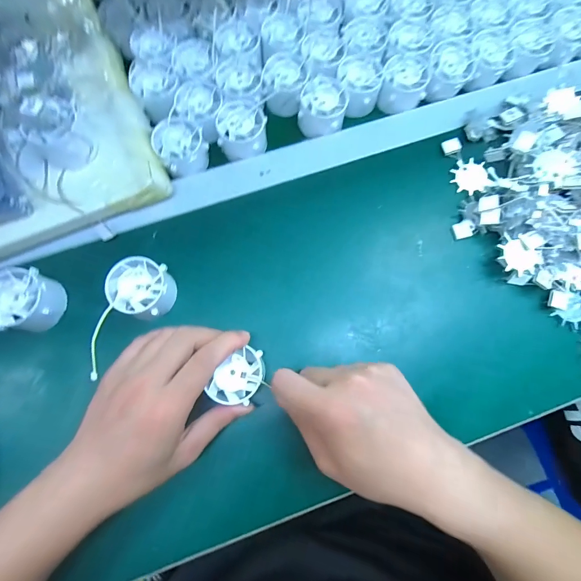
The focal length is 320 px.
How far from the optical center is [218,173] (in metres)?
0.347

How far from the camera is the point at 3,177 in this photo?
28.2 centimetres

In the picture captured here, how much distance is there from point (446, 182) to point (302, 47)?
21.7cm

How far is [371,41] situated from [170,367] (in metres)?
0.395

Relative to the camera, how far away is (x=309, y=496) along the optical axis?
10.78 inches

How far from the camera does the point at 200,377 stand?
0.233m

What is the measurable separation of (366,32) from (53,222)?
1.267 feet

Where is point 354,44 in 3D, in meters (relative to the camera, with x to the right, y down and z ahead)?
(0.071, -0.272, 0.356)

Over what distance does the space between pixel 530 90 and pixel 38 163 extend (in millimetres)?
520

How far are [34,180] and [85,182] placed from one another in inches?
1.98

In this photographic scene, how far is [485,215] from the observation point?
1.039 feet

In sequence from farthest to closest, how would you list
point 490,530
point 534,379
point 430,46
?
1. point 430,46
2. point 534,379
3. point 490,530

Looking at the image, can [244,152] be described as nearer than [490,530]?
No

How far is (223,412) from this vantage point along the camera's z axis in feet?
0.844

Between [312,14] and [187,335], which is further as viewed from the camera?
[312,14]

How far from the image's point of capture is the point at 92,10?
1.184 ft

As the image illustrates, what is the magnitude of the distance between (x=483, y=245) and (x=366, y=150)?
0.158 metres

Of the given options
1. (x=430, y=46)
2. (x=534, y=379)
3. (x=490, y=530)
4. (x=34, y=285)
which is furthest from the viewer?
(x=430, y=46)

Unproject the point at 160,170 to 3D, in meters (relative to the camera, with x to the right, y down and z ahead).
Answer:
(-0.127, -0.118, 0.316)

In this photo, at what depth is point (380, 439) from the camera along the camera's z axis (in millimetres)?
218

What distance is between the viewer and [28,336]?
11.68 inches

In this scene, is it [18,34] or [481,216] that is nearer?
[481,216]

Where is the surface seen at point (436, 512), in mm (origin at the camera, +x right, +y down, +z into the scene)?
(93, 142, 207)
